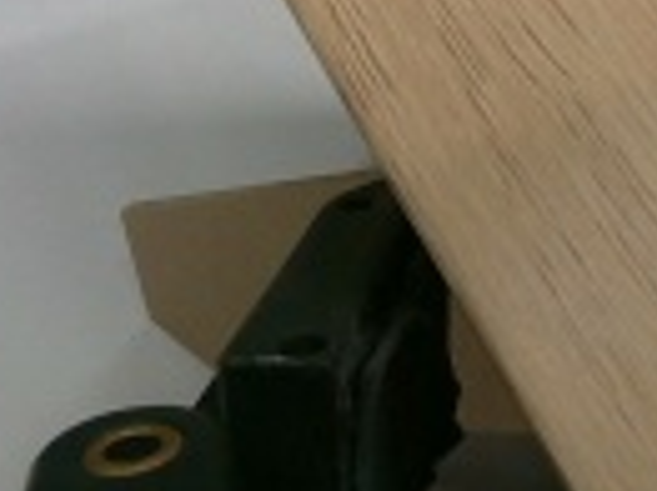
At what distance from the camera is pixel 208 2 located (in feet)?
0.77

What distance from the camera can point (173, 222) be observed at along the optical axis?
17.4 centimetres

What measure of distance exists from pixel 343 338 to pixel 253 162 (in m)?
0.14

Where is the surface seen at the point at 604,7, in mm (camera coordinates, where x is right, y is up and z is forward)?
(17, 15, 65)

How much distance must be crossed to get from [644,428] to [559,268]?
10 mm

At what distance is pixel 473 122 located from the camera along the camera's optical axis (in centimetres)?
6.4

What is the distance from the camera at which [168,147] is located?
0.21m

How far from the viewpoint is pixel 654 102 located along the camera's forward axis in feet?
0.20

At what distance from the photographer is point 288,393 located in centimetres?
7.1

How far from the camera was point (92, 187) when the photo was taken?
20.7 centimetres

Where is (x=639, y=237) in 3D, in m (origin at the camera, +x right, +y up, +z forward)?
(0.017, 0.000, 0.058)

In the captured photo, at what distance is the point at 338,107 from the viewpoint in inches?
8.68

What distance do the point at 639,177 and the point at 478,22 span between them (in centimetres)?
1.5

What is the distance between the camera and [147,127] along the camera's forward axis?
0.708 feet

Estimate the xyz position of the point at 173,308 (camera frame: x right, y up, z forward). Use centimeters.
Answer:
(-2.3, -1.0, 18.4)
